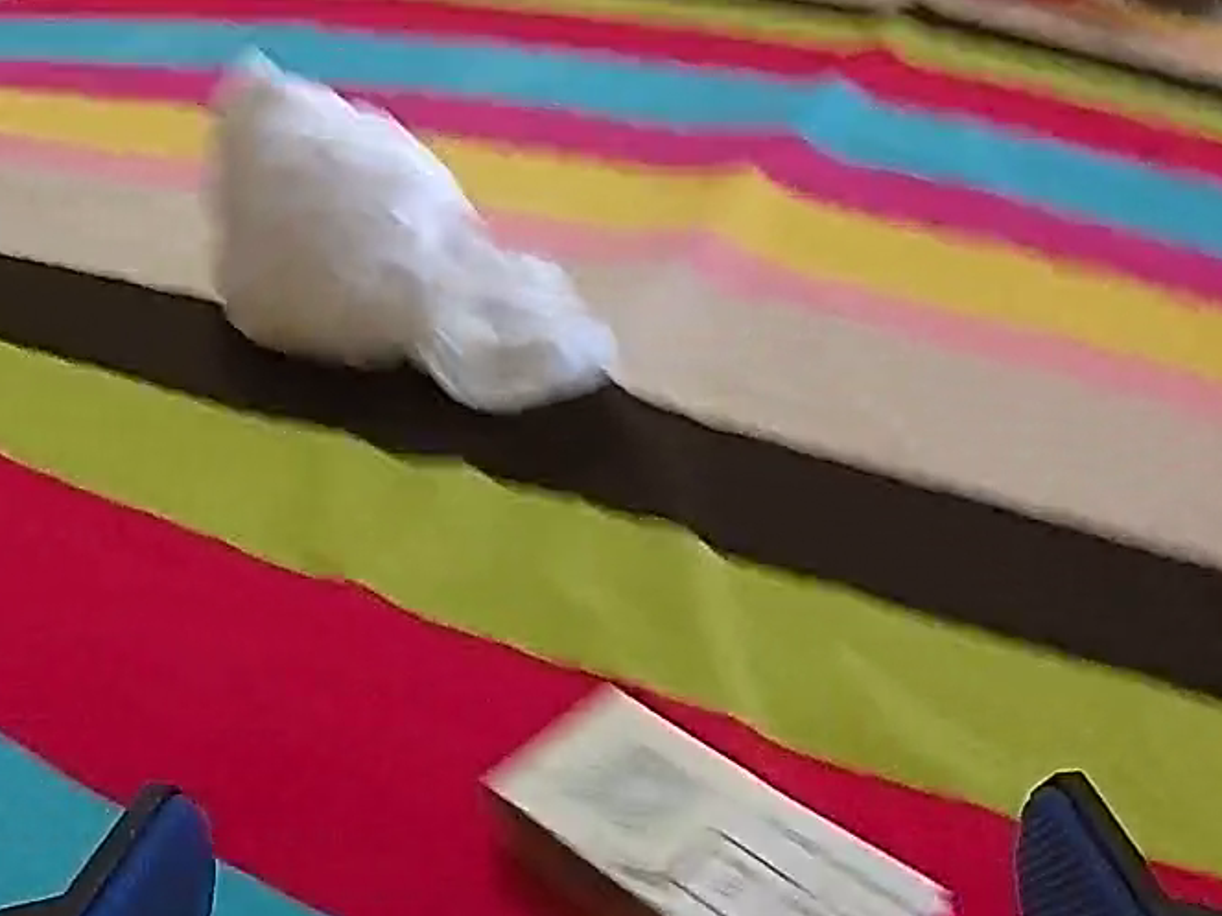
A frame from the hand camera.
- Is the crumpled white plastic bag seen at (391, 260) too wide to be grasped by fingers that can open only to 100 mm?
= no
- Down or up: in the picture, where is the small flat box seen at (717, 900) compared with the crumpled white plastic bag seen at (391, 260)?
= down
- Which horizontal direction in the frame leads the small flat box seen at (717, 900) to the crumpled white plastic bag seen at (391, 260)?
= left
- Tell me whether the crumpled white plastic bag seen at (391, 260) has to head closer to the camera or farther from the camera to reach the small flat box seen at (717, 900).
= closer
